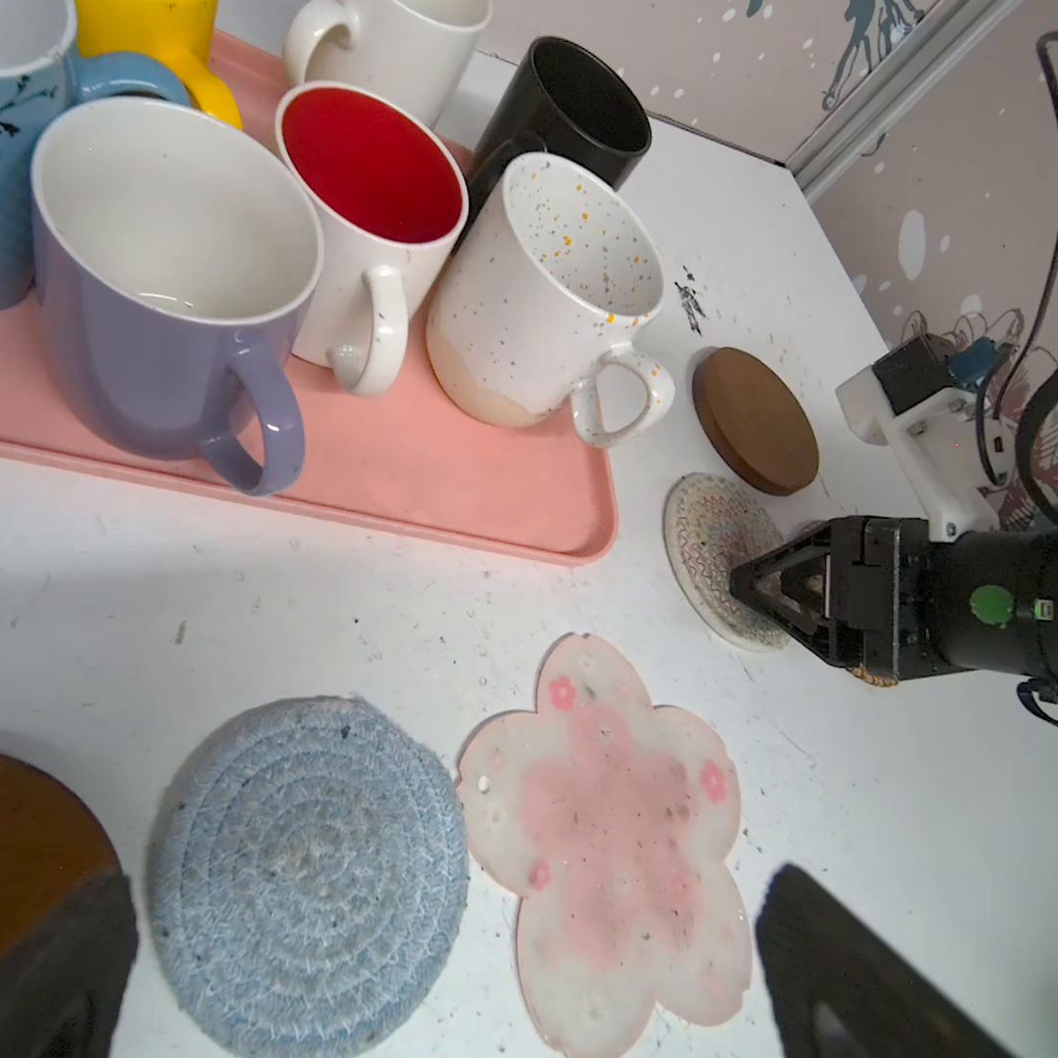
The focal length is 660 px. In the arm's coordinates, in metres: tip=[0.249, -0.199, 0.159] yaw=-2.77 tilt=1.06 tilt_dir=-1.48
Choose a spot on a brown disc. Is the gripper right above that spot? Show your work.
Brown disc: pixel (753, 421)
Where the gripper would land: (232, 918)
Offset right in the image ≈ 0.312 m
Offset up in the image ≈ 0.281 m
Image right, in the arm's axes = (cos(yaw), sin(yaw)) = (cos(-2.77), sin(-2.77)) = (-0.932, -0.363)
Image up, in the arm's axes = (-sin(yaw), cos(yaw)) = (0.363, -0.932)
Move = offset right × image right + offset up × image up = 0.312 × (-0.932, -0.363) + 0.281 × (0.363, -0.932) = (-0.189, -0.375) m
New position = tip + move = (0.249, -0.199) + (-0.189, -0.375) = (0.060, -0.574) m
Length of the move = √((-0.189)² + (-0.375)²) = 0.420 m
Lined up (within 0.02 m)? 0.420 ≥ 0.02, so no
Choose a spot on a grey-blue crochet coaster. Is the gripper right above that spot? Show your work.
Grey-blue crochet coaster: pixel (307, 874)
Where the gripper would land: (232, 918)
Offset right in the image ≈ 0.023 m
Offset up in the image ≈ 0.012 m
Image right, in the arm's axes = (cos(yaw), sin(yaw)) = (cos(-2.77), sin(-2.77)) = (-0.932, -0.363)
Image up, in the arm's axes = (-sin(yaw), cos(yaw)) = (0.363, -0.932)
Move = offset right × image right + offset up × image up = 0.023 × (-0.932, -0.363) + 0.012 × (0.363, -0.932) = (-0.017, -0.020) m
New position = tip + move = (0.249, -0.199) + (-0.017, -0.020) = (0.232, -0.219) m
Length of the move = √((-0.017)² + (-0.020)²) = 0.026 m
Lined up (within 0.02 m)? 0.026 ≥ 0.02, so no
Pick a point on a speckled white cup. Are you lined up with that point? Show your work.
Speckled white cup: pixel (553, 283)
Where the gripper would land: (232, 918)
Offset right in the image ≈ 0.077 m
Offset up in the image ≈ 0.207 m
Image right, in the arm's axes = (cos(yaw), sin(yaw)) = (cos(-2.77), sin(-2.77)) = (-0.932, -0.363)
Image up, in the arm's axes = (-sin(yaw), cos(yaw)) = (0.363, -0.932)
Move = offset right × image right + offset up × image up = 0.077 × (-0.932, -0.363) + 0.207 × (0.363, -0.932) = (0.003, -0.221) m
New position = tip + move = (0.249, -0.199) + (0.003, -0.221) = (0.252, -0.420) m
Length of the move = √(0.003² + (-0.221)²) = 0.221 m
Lined up (within 0.02 m)? 0.221 ≥ 0.02, so no
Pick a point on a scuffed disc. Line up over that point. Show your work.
Scuffed disc: pixel (721, 530)
Where the gripper would land: (232, 918)
Offset right in the image ≈ 0.265 m
Offset up in the image ≈ 0.194 m
Image right, in the arm's axes = (cos(yaw), sin(yaw)) = (cos(-2.77), sin(-2.77)) = (-0.932, -0.363)
Image up, in the arm's axes = (-sin(yaw), cos(yaw)) = (0.363, -0.932)
Move = offset right × image right + offset up × image up = 0.265 × (-0.932, -0.363) + 0.194 × (0.363, -0.932) = (-0.177, -0.277) m
New position = tip + move = (0.249, -0.199) + (-0.177, -0.277) = (0.072, -0.476) m
Length of the move = √((-0.177)² + (-0.277)²) = 0.329 m
Lined up before moving (within 0.02 m)? 0.329 ≥ 0.02, so no
